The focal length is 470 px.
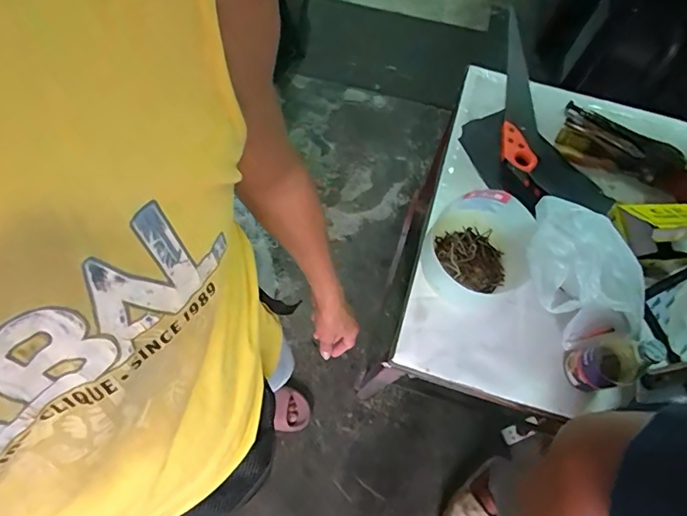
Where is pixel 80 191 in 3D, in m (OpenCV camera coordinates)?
(-0.113, -0.028, 0.201)

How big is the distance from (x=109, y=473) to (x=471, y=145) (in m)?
0.752

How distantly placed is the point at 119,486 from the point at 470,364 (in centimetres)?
50.5

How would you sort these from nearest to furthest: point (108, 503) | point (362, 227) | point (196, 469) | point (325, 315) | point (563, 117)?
point (108, 503) → point (196, 469) → point (325, 315) → point (563, 117) → point (362, 227)

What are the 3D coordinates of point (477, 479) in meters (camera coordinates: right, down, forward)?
(0.360, 0.597, 1.264)

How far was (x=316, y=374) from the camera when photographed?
1.441 meters

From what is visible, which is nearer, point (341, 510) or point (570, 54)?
point (341, 510)

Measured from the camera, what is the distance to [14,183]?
180 millimetres

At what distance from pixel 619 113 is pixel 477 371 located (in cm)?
58.7

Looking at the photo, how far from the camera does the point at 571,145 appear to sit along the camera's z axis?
0.835 metres

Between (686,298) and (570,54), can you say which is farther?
(570,54)

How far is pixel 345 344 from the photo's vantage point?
77.3cm

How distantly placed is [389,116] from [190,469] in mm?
1563

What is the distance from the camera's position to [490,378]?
2.266ft

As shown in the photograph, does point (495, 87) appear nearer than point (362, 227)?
Yes

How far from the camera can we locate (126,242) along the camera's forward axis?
0.226 metres

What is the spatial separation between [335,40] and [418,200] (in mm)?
875

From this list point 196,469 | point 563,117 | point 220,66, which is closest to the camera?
point 220,66

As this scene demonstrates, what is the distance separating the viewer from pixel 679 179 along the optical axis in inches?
31.51

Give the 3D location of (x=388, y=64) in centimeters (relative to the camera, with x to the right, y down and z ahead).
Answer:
(17.3, -74.3, 179.9)

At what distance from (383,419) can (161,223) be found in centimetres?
123.2

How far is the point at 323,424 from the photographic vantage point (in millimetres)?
1364

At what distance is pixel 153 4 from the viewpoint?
0.199 m
